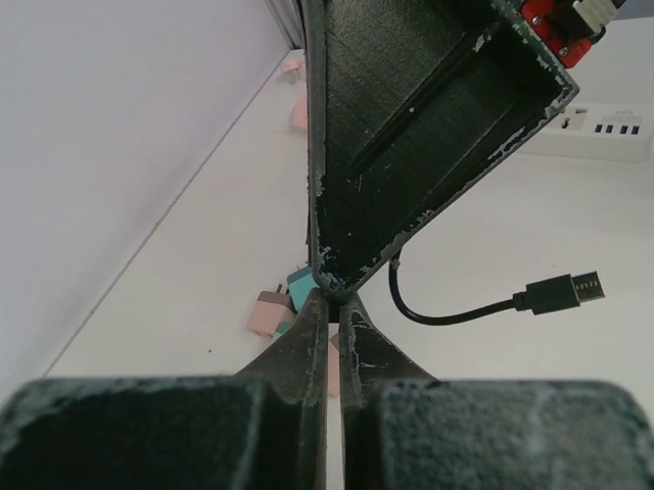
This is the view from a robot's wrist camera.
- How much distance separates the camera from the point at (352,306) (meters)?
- 0.123 meters
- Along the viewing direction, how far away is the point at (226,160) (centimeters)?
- 72.4 centimeters
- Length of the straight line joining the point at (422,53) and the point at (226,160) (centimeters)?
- 65.7 centimeters
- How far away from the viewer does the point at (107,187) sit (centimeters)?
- 64.8 centimeters
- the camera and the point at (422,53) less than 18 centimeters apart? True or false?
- true
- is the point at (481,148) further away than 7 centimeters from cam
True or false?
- true
